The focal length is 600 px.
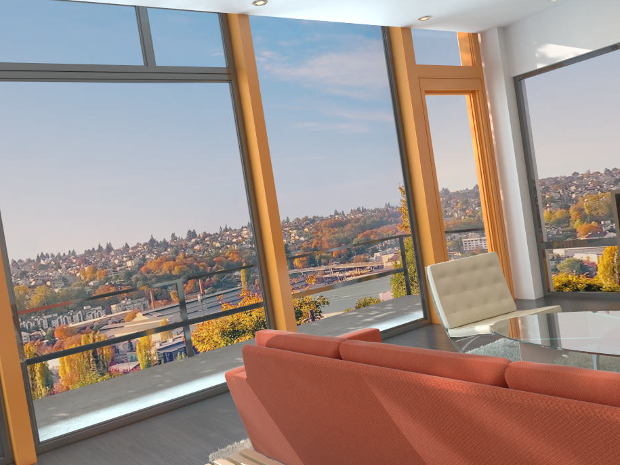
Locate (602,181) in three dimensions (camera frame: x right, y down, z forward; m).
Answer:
(3.08, -0.54, 6.34)

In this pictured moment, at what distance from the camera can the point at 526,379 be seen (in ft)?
5.43

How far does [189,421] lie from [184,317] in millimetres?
872

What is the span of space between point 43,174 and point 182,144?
1.13 m

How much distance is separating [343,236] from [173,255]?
1789mm

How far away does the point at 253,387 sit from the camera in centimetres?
284

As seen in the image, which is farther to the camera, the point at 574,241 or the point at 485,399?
the point at 574,241

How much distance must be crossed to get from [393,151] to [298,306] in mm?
2013

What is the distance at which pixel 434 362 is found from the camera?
1936 millimetres

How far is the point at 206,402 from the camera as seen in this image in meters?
4.80

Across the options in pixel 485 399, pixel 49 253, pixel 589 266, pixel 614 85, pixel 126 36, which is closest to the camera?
pixel 485 399

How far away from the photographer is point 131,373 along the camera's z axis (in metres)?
4.60

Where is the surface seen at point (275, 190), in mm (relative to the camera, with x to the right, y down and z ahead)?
(-302, -369, 5244)

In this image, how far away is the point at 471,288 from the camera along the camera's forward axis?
4.74 metres

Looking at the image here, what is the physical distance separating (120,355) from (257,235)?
1.53 m

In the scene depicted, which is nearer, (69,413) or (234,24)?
(69,413)

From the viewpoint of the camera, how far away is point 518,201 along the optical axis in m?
6.95

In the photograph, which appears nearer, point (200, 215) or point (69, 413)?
point (69, 413)

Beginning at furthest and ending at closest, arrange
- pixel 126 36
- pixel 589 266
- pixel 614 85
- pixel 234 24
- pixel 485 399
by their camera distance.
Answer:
pixel 589 266 > pixel 614 85 > pixel 234 24 > pixel 126 36 > pixel 485 399

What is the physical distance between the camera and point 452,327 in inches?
179

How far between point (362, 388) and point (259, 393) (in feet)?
2.69

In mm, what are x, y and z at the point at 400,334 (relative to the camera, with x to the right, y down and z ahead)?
(935, 1051, 6186)

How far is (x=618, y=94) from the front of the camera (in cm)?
609
